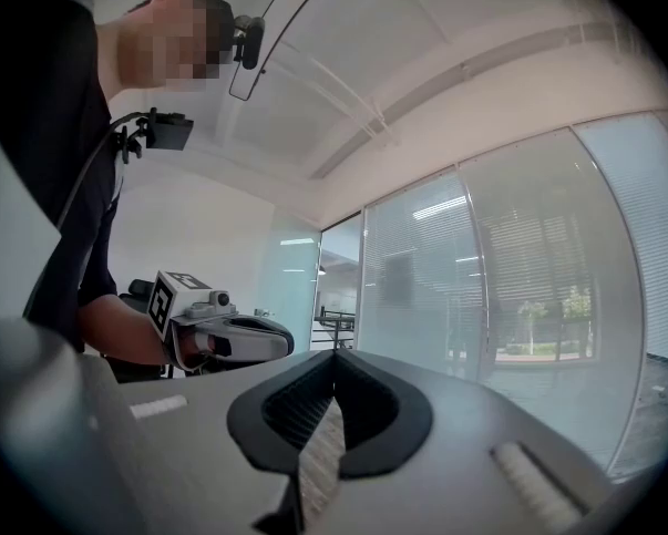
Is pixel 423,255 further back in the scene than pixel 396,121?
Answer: no
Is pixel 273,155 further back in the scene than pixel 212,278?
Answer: yes
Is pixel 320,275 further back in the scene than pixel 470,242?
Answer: yes
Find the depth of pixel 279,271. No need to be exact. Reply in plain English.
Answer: Estimated at 1.9 m.
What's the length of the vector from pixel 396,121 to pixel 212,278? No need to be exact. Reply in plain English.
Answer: About 2.7 m.
